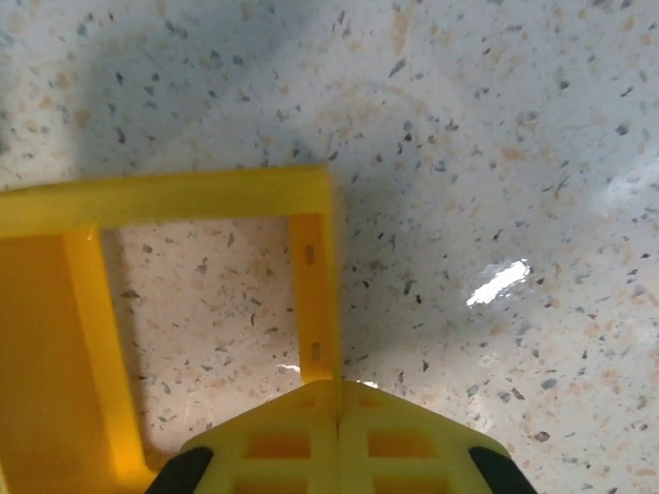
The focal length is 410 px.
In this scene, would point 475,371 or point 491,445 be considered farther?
point 475,371

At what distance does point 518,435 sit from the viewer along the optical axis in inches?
4.33

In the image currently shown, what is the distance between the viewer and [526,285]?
0.331 feet

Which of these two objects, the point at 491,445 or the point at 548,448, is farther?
the point at 548,448

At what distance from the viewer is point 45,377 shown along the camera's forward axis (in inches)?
3.54

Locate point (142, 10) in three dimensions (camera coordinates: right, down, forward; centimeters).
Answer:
(-4.2, -5.3, 9.2)

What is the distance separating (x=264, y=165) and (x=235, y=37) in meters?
0.029

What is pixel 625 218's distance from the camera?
0.315 feet

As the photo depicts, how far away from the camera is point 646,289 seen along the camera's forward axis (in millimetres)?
99

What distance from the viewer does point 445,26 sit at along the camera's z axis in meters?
0.089

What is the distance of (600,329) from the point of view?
0.102m

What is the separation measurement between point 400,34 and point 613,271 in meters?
0.076

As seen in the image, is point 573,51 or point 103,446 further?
point 103,446

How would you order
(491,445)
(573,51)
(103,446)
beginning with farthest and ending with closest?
1. (103,446)
2. (573,51)
3. (491,445)

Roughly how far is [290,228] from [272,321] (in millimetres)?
25

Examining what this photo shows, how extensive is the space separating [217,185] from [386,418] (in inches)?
1.92

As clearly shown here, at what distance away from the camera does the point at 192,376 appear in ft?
0.365

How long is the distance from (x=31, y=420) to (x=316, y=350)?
63 millimetres

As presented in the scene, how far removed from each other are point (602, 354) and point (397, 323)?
0.175ft

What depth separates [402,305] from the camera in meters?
0.104

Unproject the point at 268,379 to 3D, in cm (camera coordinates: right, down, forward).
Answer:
(-1.6, 3.6, 11.0)

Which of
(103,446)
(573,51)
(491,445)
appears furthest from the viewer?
(103,446)

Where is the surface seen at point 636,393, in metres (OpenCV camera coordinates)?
(0.080, 0.038, 0.105)
